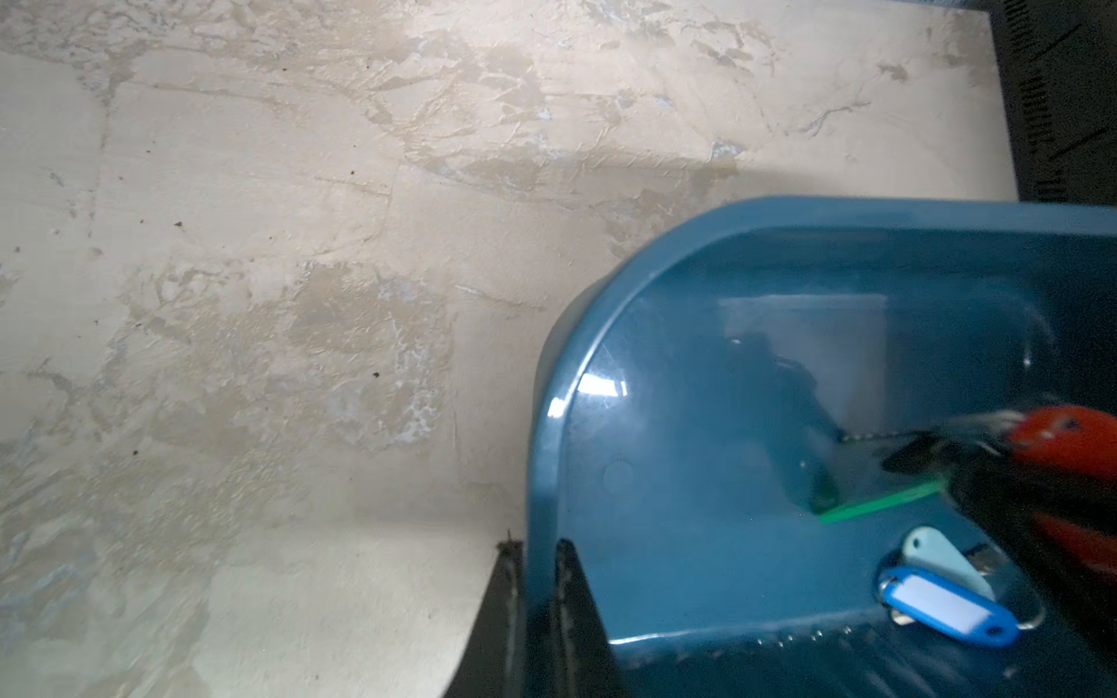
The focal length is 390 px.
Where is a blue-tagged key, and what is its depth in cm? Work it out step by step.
Location: (917, 592)
Edge pixels: (937, 630), (958, 585)
Apparent size = sqrt((958 - 937)**2 + (630 - 585)**2) = 50 px
Physical size ~ 1.9 cm
Distance from the camera = focal length * physical size / apparent size = 390 * 1.9 / 50 = 14.8 cm
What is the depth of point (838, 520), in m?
0.157
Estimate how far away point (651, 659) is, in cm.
14.5
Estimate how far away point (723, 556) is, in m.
0.151
